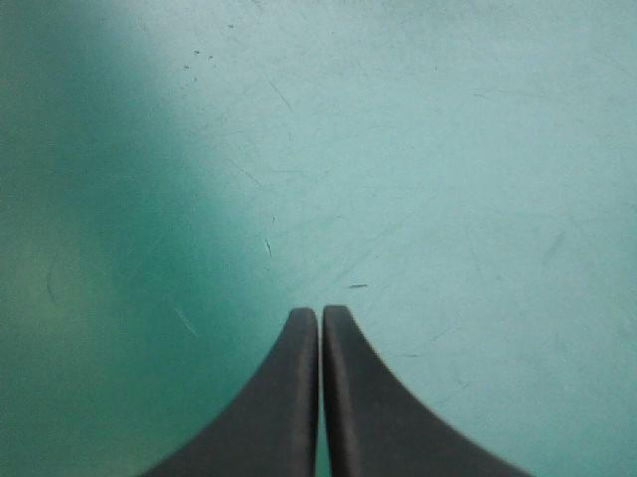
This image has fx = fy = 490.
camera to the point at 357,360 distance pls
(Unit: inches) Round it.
approx. 4in

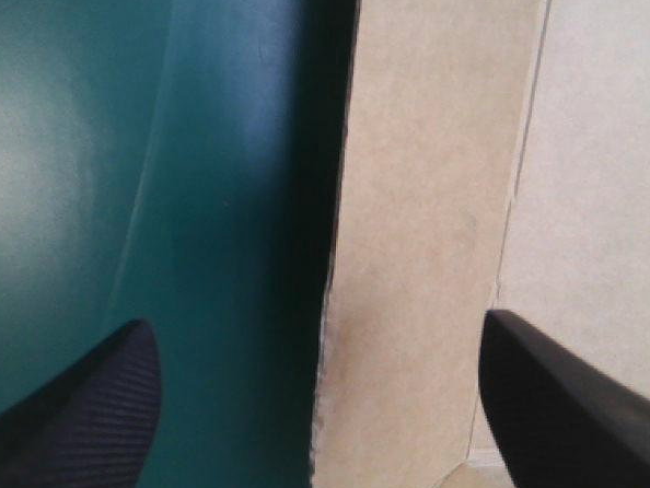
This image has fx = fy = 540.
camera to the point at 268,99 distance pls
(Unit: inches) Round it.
approx. 7in

